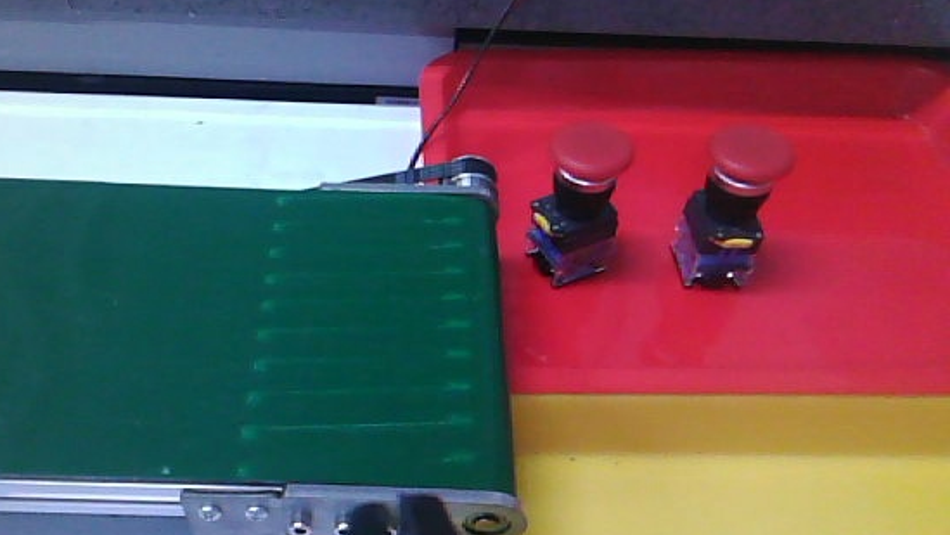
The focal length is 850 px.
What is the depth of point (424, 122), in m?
0.47
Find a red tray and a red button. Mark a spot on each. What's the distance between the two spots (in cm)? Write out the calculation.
Red tray: at (843, 307), depth: about 42.4 cm
Red button: at (594, 151), depth: about 38.0 cm
Gap across the image: about 14.9 cm
Depth gap = 42.4 - 38.0 = 4.4 cm
Total distance = sqrt(gap across the image^2 + depth gap^2) = sqrt(14.9^2 + 4.4^2) = 15.5 cm
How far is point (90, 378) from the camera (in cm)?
30.6
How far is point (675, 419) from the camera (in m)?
0.36
